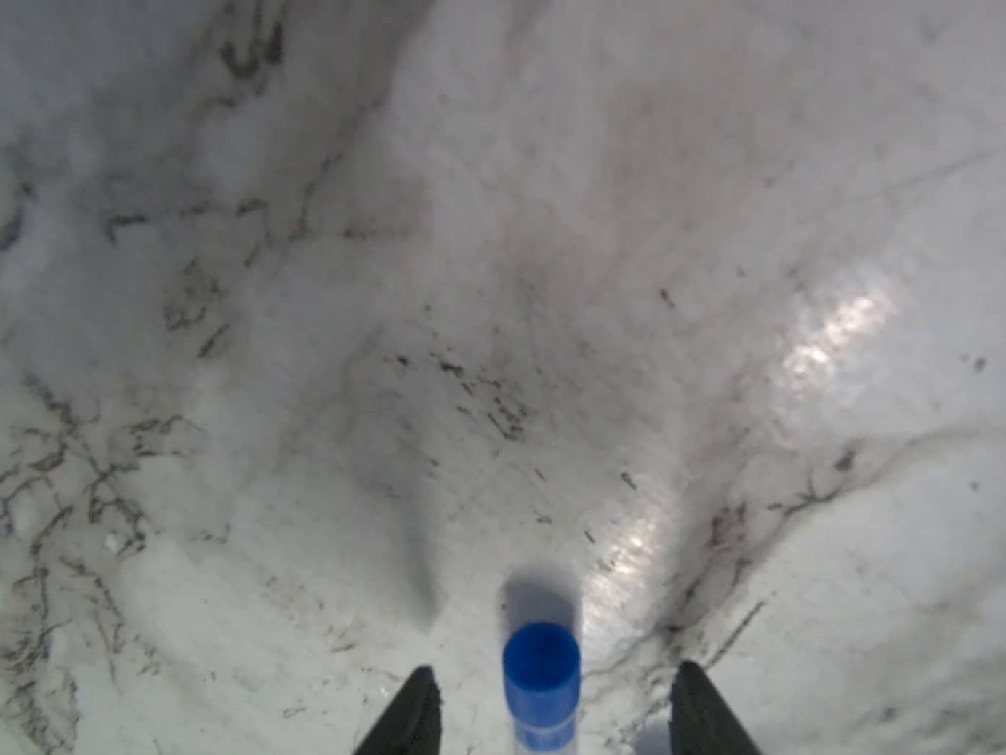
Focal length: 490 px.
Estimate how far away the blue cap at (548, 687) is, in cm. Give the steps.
Physical span ≈ 1.4 cm
Edges: (505, 687), (579, 687)
Span in pixels = 579 − 505 = 74 px
Distance = focal length × physical span / span in pixels = 490 × 1.4 / 74 = 9.3 cm
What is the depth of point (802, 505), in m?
0.082
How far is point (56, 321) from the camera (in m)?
0.083
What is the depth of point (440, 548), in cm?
9.5
